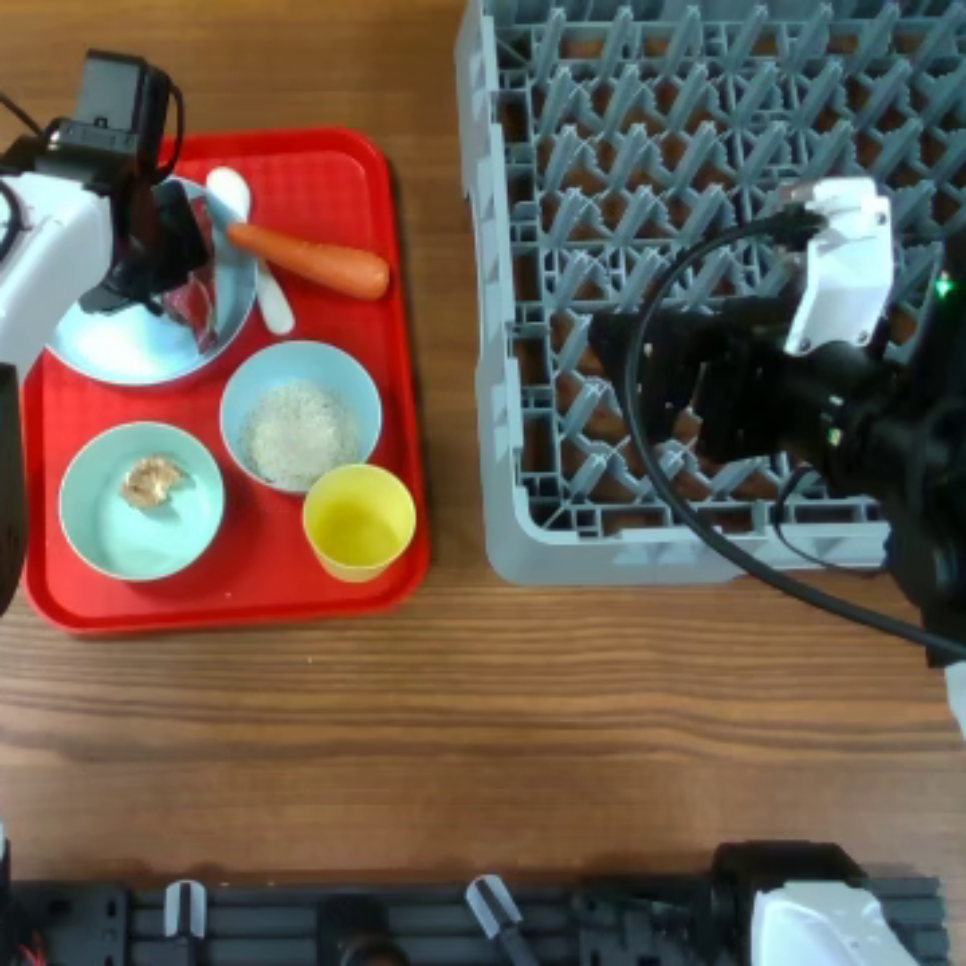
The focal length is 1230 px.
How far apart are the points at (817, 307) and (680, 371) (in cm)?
11.8
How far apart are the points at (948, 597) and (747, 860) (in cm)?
29.6
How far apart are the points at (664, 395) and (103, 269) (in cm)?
31.4
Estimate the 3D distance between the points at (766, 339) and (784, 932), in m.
0.32
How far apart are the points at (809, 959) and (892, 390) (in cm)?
29.2
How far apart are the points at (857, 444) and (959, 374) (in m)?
0.06
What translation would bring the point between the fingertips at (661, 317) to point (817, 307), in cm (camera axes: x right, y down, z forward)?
7.3, -0.2, -2.9
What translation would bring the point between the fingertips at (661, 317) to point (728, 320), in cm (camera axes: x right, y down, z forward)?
0.3, 1.4, -9.6
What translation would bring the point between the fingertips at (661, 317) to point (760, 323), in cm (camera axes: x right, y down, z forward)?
1.9, 1.5, -9.5
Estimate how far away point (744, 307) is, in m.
0.67
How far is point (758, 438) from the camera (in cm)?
59.1
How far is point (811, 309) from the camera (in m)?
0.64
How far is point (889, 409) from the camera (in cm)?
53.0
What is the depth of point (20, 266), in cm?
60.8
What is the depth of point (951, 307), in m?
0.48
